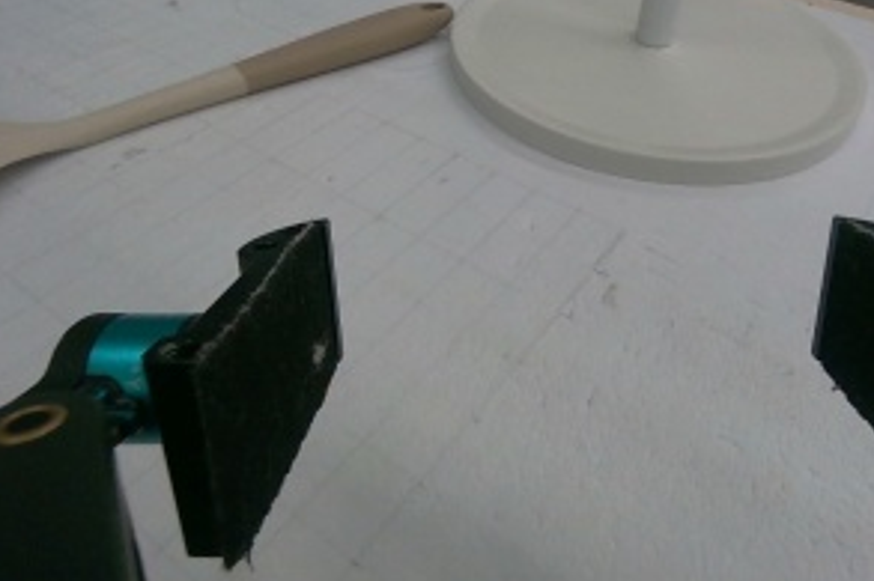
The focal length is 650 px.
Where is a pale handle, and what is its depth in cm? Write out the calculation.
Position in the image: (392, 31)
Edges: (38, 137), (452, 12)
Apparent size = √((452 − 38)² + (137 − 12)²) = 432 px
Physical size ≈ 19.5 cm
Distance from the camera = focal length × physical size ÷ apparent size = 650 × 19.5 ÷ 432 = 29.3 cm
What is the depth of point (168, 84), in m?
0.304
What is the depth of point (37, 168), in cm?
25.4
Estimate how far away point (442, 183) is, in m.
0.259
